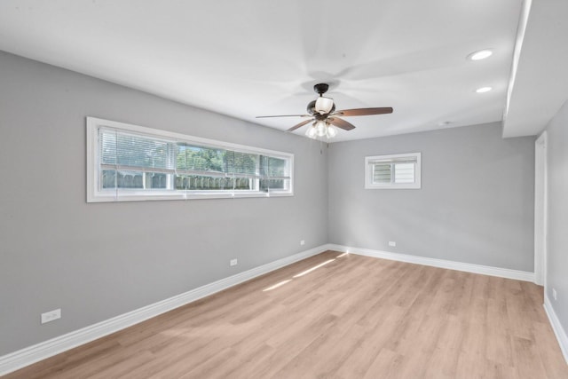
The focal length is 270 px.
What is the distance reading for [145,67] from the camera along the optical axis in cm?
245

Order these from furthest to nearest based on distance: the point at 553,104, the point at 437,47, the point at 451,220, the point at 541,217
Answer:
the point at 451,220
the point at 541,217
the point at 553,104
the point at 437,47

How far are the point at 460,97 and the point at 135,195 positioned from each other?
3.95 m

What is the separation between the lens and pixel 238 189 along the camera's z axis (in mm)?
4281

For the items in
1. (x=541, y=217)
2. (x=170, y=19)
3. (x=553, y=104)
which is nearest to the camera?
(x=170, y=19)

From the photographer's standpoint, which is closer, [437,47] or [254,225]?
[437,47]

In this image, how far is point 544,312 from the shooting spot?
315 cm

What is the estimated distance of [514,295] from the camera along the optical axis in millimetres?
3676

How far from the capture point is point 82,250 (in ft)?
8.45

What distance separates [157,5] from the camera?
1.64 m

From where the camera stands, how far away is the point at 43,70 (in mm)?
2363

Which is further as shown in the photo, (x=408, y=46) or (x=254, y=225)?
(x=254, y=225)

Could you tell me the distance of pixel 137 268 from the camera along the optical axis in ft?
9.74

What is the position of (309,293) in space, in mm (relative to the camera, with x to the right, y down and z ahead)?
(356, 1460, 3766)

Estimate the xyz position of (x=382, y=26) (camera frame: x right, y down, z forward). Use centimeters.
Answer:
(67, -111, 182)

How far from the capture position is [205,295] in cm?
365

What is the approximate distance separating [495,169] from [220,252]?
15.1 feet

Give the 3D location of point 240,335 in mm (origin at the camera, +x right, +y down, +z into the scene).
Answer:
(-443, 1467, 2699)

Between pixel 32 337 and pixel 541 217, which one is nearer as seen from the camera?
pixel 32 337

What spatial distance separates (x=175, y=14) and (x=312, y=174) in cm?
441

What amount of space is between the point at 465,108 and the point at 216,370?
4279mm

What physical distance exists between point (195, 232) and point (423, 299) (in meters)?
3.16

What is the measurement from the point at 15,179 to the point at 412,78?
12.1ft
